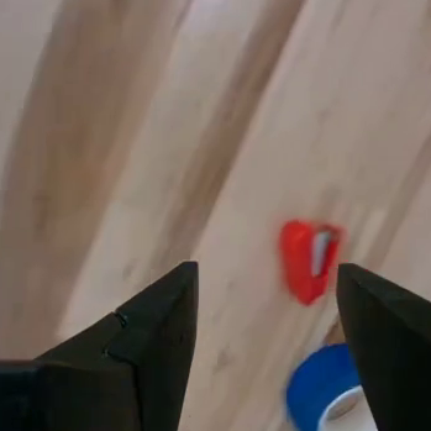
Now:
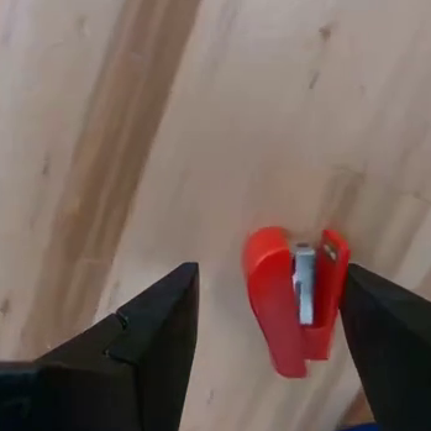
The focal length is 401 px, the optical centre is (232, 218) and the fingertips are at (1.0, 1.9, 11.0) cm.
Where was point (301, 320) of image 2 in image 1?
[312, 274]
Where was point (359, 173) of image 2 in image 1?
[338, 190]
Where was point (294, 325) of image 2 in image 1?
[308, 276]
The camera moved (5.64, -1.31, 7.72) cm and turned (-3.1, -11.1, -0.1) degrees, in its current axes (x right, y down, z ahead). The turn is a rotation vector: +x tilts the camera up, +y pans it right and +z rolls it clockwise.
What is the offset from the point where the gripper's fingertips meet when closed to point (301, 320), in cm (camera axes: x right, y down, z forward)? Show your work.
Match in image 1: (312, 274)
Lens distortion: small
Corrected for the turn = (312, 274) rotated by (3.1, 11.1, 0.1) degrees = (396, 255)
Parallax in x = 396 - 301 = 95 px
Pixels from centre = 396 - 232 = 164 px
Depth = (focal length · move right - pixels from centre · move ahead) / parallax = (401 · 5.64 - 164 · 7.72) / 95 = (2261.64 - 1266.08) / 95 = 995.56 / 95 = 10.5 cm
Right of the camera = (x - centre x) · depth / focal length = (301 - 232) · 10.5 / 401 = 1.8 cm
Down from the camera = (y - centre y) · depth / focal length = (320 - 218) · 10.5 / 401 = 2.7 cm
From the fingertips = (right, down, depth) - fingertips = (1.8, 2.7, 10.5) - (1.0, 1.9, 11.0) = (0.8, 0.8, -0.5) cm
Between the fingers? yes
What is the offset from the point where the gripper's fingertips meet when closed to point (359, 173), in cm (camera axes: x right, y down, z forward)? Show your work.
Match in image 1: (338, 190)
Lens distortion: small
Corrected for the turn = (338, 190) rotated by (3.1, 11.1, 0.1) degrees = (428, 165)
Parallax in x = 428 - 359 = 69 px
Pixels from centre = 428 - 232 = 196 px
Depth = (focal length · move right - pixels from centre · move ahead) / parallax = (401 · 5.64 - 196 · 7.72) / 69 = (2261.64 - 1513.12) / 69 = 748.52 / 69 = 10.8 cm
Right of the camera = (x - centre x) · depth / focal length = (359 - 232) · 10.8 / 401 = 3.4 cm
Down from the camera = (y - centre y) · depth / focal length = (173 - 218) · 10.8 / 401 = -1.2 cm
From the fingertips = (right, down, depth) - fingertips = (3.4, -1.2, 10.8) - (1.0, 1.9, 11.0) = (2.4, -3.1, -0.2) cm
Between the fingers? no
